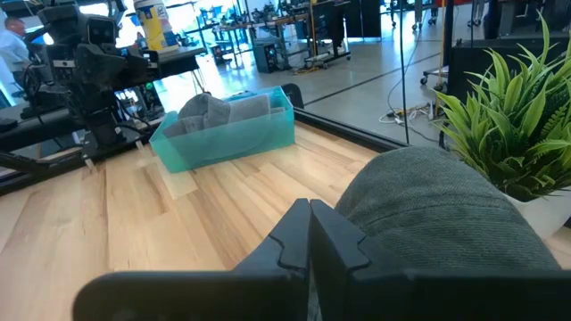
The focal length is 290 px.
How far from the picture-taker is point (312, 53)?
476.6 centimetres

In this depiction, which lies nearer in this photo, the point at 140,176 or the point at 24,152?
the point at 140,176

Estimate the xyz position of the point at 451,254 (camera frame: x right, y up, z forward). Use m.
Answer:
(0.057, -0.032, 0.098)

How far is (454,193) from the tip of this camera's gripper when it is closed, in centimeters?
5.8

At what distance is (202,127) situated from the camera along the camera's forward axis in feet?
1.667

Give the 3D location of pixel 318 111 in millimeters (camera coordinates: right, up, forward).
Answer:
(355, 532, 3033)

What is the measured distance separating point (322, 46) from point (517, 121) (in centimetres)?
494.2

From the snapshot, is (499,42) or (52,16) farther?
(499,42)

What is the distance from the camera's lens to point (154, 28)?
41.51 inches

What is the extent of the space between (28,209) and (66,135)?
0.467 metres

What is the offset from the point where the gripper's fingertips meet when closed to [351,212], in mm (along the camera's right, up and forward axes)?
(21, -5, 25)

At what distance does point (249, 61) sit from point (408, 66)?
9.187ft

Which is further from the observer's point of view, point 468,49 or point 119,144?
point 468,49

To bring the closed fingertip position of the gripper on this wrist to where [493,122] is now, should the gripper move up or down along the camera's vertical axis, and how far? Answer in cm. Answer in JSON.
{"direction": "up", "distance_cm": 5.2}

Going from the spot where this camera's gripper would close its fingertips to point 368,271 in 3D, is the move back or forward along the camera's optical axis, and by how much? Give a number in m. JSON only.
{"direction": "back", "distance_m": 0.051}

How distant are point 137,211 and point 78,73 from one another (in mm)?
258

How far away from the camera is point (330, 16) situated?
4502 mm

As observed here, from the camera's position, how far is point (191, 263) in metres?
0.317

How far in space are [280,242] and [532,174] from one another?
0.263 metres

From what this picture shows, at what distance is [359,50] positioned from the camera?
5.097m

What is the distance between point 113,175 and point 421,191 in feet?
1.909

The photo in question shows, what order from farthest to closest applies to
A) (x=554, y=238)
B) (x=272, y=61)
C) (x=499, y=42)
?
1. (x=272, y=61)
2. (x=499, y=42)
3. (x=554, y=238)

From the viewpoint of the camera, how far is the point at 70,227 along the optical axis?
42.5 cm

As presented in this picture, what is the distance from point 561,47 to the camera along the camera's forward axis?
1.702 m

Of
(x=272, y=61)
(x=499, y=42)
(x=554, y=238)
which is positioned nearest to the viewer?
(x=554, y=238)

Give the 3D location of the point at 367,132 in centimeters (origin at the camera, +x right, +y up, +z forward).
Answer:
(13.9, 4.9, 48.4)

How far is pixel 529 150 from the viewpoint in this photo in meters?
0.221
